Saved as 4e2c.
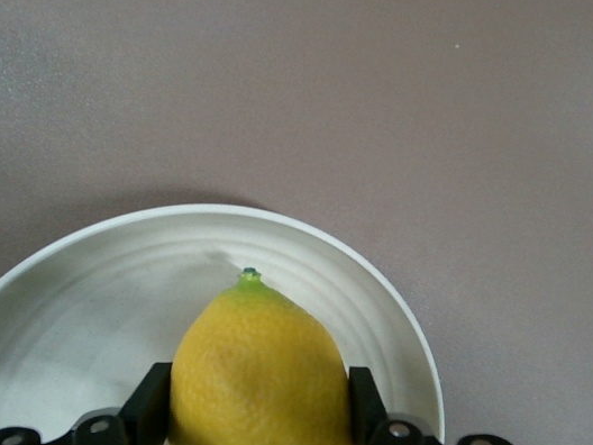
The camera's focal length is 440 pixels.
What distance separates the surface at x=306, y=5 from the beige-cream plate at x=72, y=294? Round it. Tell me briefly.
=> Somewhere around 15 centimetres.
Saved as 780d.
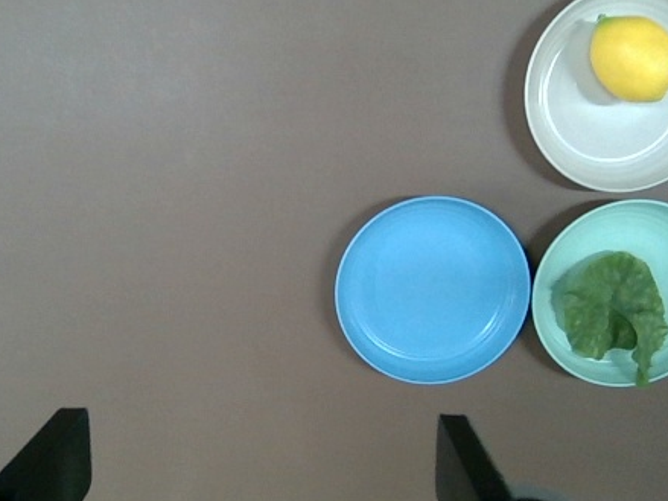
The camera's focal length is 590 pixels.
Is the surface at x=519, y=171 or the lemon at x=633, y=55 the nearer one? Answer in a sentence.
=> The lemon at x=633, y=55 is closer.
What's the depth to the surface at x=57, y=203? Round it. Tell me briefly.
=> 59 centimetres or so.
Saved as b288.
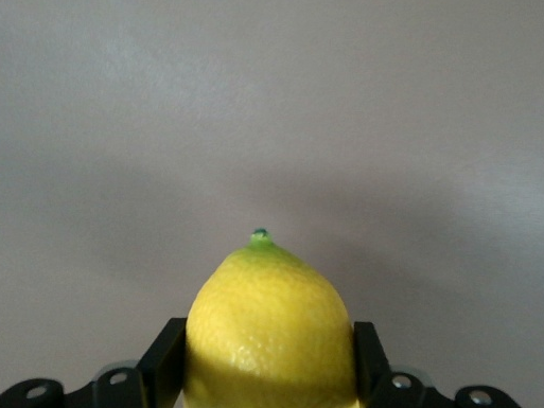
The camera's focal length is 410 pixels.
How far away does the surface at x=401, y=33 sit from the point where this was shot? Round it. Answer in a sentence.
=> That's 28 centimetres.
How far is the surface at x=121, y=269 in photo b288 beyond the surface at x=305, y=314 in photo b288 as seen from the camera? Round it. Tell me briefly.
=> By about 17 centimetres.
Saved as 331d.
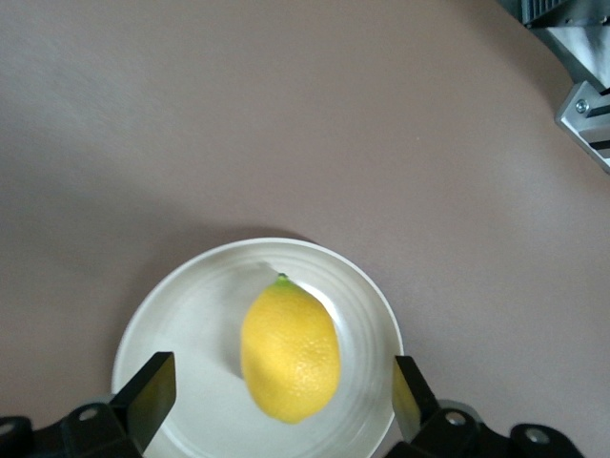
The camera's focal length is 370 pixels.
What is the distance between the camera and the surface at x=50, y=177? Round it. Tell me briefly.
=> Estimated at 23 centimetres.
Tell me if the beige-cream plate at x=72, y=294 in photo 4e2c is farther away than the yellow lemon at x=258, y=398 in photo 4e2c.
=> yes
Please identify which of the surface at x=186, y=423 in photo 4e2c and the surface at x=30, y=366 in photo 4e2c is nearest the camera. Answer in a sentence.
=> The surface at x=186, y=423 in photo 4e2c is closer to the camera.
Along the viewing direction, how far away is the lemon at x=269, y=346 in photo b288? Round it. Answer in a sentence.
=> It's roughly 13 centimetres from the lens.
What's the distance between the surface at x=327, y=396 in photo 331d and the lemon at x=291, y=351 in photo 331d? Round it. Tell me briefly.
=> Somewhere around 4 centimetres.
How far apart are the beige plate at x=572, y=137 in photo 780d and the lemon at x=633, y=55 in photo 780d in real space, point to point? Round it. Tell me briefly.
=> Best guess: 9 centimetres.
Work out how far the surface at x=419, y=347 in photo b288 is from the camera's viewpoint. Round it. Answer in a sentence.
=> That's 31 centimetres.
